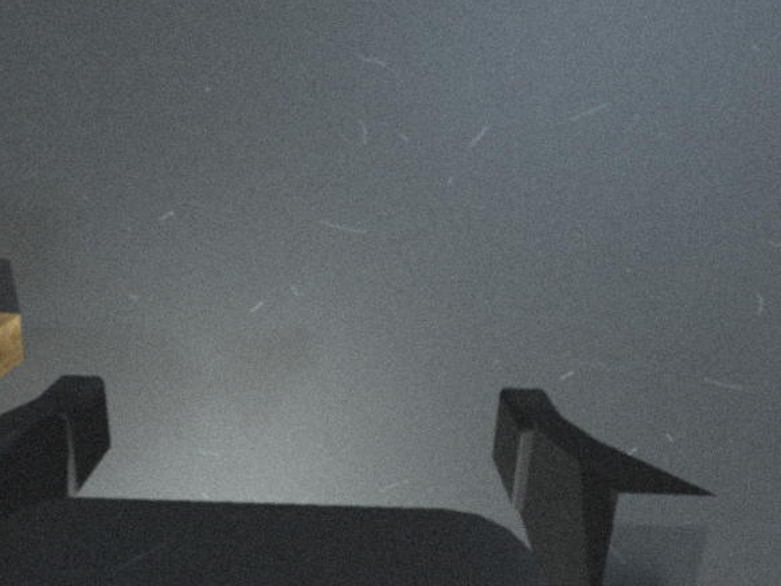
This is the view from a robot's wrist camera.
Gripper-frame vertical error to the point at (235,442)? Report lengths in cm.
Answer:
9.1 centimetres down
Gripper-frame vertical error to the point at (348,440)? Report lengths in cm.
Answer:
8.9 centimetres down
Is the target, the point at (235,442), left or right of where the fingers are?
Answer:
Left
